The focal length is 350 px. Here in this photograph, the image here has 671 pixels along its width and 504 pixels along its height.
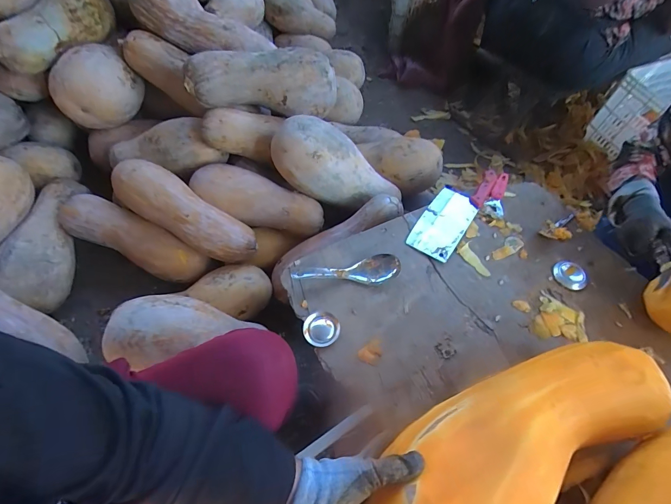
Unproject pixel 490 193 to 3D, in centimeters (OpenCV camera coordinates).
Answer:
(35.2, -13.3, 79.2)

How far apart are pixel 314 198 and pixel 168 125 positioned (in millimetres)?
516

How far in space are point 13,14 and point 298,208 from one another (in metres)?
1.014

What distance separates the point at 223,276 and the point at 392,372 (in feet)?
1.429

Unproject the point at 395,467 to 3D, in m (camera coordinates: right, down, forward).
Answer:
(0.063, 0.224, 0.363)

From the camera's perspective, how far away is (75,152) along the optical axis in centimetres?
120.5

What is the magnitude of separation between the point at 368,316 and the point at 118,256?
73.6cm

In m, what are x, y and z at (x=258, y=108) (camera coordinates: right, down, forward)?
(-0.223, -0.414, 1.004)

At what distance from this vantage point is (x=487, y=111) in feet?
4.869

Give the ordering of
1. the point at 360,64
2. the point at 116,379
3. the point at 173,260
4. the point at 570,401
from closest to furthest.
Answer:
the point at 116,379 < the point at 570,401 < the point at 173,260 < the point at 360,64

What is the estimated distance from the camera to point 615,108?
1305 millimetres

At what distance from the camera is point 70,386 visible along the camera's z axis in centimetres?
27.5

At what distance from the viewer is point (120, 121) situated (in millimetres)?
1081

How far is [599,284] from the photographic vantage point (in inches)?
27.21

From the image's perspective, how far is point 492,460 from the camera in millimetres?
373

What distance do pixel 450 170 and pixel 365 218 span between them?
66.5 centimetres

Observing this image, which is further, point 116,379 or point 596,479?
point 596,479

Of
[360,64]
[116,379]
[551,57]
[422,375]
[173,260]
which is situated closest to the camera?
[116,379]

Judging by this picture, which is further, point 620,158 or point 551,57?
point 551,57

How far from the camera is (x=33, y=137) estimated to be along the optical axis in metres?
1.210

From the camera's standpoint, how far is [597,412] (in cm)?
43.5

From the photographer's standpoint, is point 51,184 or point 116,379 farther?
point 51,184

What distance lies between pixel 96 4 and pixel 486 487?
5.686 ft
